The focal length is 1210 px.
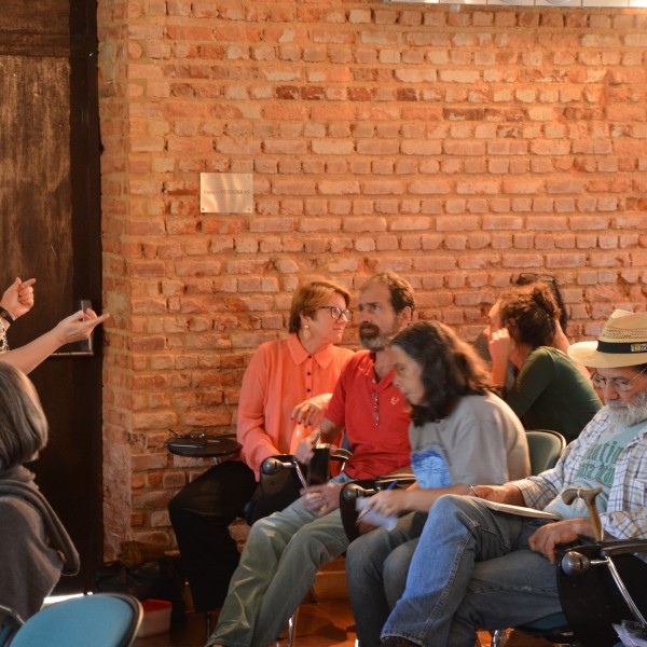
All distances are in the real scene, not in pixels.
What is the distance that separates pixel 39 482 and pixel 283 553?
167 cm

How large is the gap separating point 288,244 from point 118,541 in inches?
62.0

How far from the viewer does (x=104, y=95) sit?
5.45m

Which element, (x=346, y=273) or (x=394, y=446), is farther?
(x=346, y=273)

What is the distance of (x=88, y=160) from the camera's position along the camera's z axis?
5520 mm

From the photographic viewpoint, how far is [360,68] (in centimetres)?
545

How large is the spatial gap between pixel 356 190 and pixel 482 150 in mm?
639

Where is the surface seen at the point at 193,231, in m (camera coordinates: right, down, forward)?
(-0.57, -0.41, 5.33)

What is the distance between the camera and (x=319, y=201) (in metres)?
5.48

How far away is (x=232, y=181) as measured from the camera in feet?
17.6

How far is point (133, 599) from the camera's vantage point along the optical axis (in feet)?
7.63

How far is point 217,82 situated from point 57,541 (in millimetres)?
2699

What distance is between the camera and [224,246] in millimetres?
5379

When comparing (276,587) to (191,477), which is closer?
(276,587)

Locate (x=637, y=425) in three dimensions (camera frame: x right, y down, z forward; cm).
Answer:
(97, 31, 374)

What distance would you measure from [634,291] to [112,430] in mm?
2595

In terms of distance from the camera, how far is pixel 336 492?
4535mm

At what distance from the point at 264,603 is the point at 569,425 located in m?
1.45

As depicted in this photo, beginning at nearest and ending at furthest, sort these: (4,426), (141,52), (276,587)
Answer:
1. (4,426)
2. (276,587)
3. (141,52)

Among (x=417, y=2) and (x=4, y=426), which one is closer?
(x=4, y=426)

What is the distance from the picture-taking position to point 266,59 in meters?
5.34

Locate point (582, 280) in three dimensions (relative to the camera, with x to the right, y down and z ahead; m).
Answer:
(1.25, -0.21, 5.85)

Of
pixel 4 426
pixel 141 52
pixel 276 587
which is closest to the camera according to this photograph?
pixel 4 426
